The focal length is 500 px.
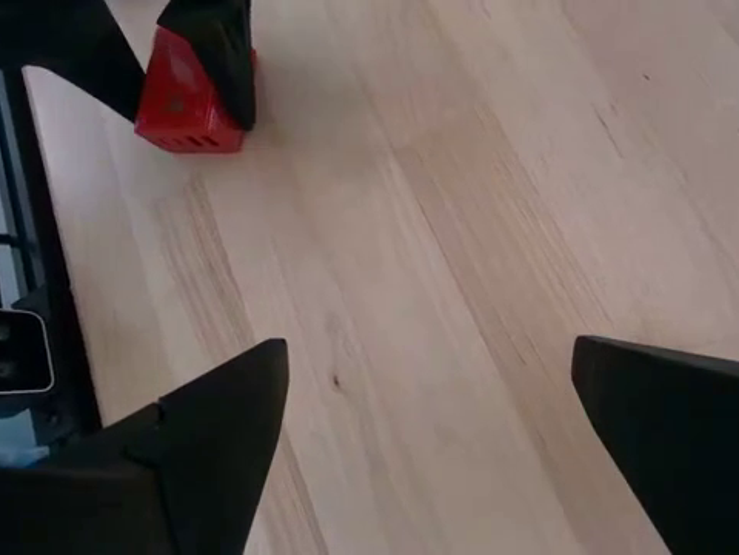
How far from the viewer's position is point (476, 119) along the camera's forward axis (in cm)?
21.9

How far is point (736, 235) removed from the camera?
0.179 meters

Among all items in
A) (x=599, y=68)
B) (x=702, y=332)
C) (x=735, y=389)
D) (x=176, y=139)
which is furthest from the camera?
(x=176, y=139)

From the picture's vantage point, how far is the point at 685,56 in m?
0.196

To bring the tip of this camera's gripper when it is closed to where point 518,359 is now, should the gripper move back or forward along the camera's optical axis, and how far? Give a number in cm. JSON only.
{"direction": "forward", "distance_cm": 8.7}

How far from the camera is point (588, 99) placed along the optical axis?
0.674ft

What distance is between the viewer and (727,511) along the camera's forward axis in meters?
0.064

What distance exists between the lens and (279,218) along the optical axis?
0.242 m

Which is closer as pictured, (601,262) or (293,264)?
(601,262)

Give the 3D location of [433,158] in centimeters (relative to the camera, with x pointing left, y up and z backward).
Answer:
(-2.9, 5.3, -22.2)

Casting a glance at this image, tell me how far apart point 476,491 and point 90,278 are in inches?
8.77

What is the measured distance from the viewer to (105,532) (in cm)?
5.1

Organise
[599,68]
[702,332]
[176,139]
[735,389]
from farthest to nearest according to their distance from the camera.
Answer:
[176,139] → [599,68] → [702,332] → [735,389]

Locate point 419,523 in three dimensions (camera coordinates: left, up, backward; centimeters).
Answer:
(-2.0, -9.7, -19.6)

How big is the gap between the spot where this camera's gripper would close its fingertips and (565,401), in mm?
103

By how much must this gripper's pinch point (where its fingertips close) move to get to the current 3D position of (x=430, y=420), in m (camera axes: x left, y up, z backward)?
(-0.010, -0.040, -0.094)

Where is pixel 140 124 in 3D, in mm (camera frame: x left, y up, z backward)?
(108, 72, -239)

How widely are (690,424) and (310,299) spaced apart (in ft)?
0.574

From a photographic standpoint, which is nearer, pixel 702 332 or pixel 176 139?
pixel 702 332

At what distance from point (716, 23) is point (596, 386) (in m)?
0.185

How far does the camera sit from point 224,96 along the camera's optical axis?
0.749 ft

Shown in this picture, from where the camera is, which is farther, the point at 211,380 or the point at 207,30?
the point at 207,30

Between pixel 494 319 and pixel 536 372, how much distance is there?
26 mm

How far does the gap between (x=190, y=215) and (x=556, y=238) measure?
178mm

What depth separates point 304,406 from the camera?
0.221 metres

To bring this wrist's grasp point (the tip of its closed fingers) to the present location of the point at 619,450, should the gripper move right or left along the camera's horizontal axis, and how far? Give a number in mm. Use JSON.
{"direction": "right", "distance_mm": 31}

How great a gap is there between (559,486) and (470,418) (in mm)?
40
